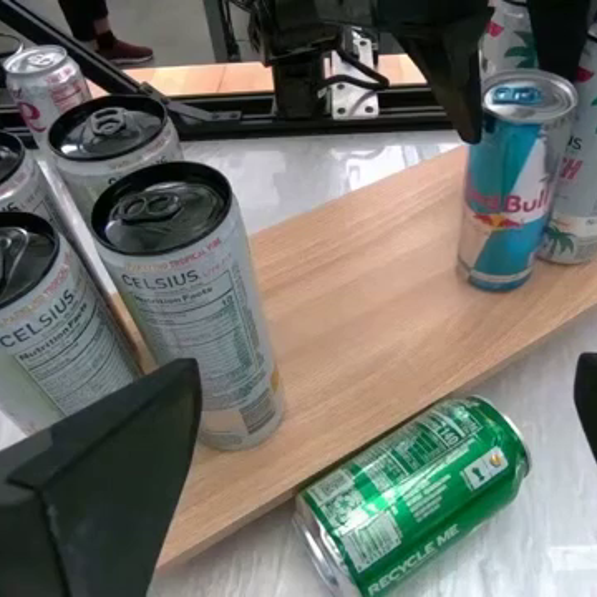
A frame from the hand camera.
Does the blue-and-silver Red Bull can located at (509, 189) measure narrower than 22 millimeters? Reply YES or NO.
NO.
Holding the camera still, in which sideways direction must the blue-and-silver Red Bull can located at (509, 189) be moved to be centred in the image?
Left.
